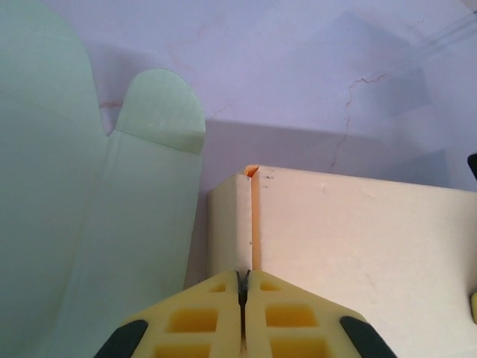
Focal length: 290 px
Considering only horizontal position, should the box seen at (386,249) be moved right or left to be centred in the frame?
left
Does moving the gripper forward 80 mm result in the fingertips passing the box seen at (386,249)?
yes
